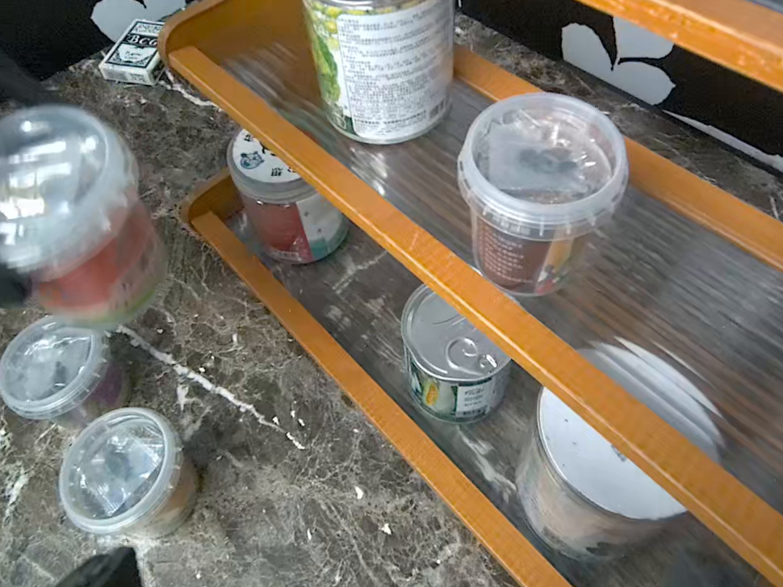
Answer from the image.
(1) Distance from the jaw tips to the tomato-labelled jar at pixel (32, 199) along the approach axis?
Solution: Roughly 12.5cm.
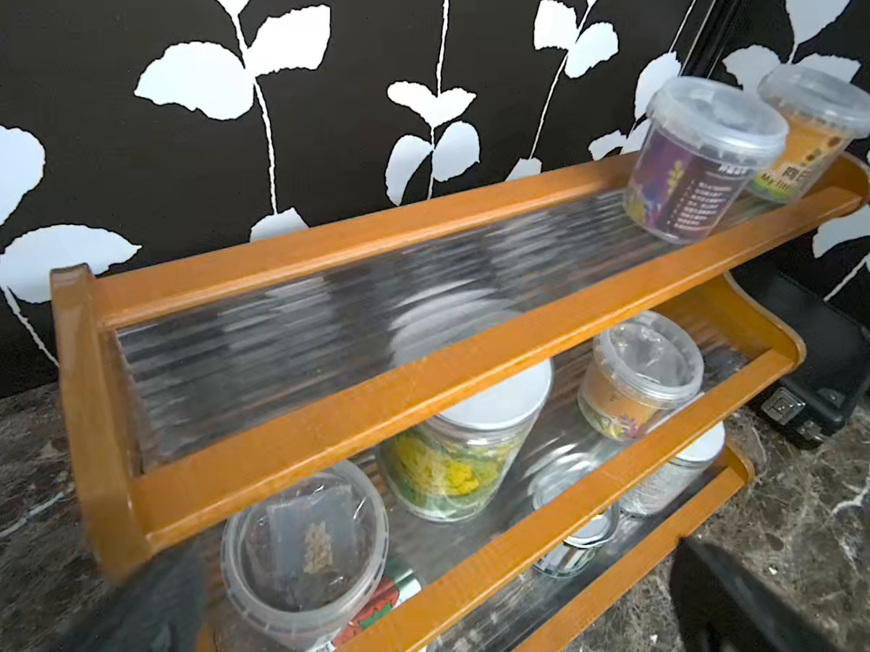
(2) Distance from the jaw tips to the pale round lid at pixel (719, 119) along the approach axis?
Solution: Roughly 18.7cm.
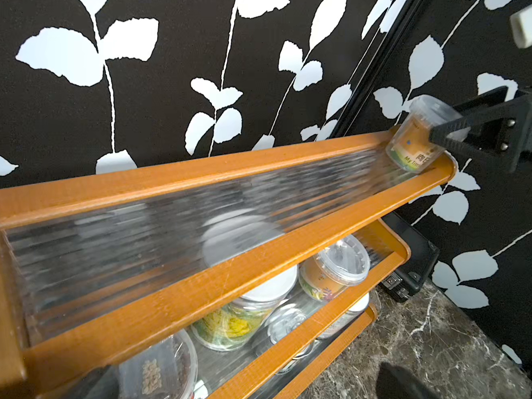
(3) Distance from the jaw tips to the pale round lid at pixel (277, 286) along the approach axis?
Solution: Roughly 10.4cm.
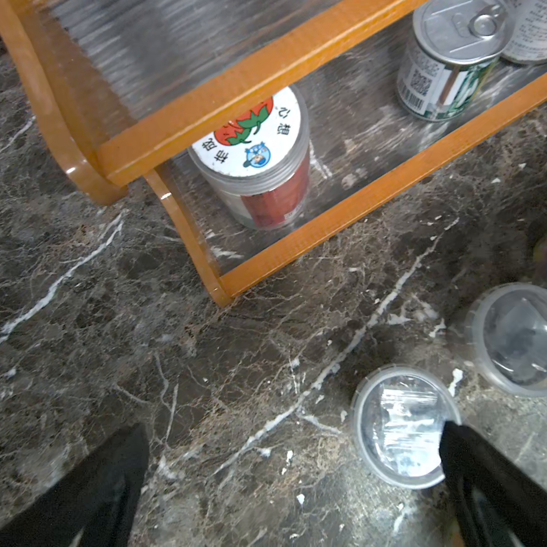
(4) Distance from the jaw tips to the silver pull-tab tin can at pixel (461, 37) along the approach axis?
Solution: Roughly 21.7cm.
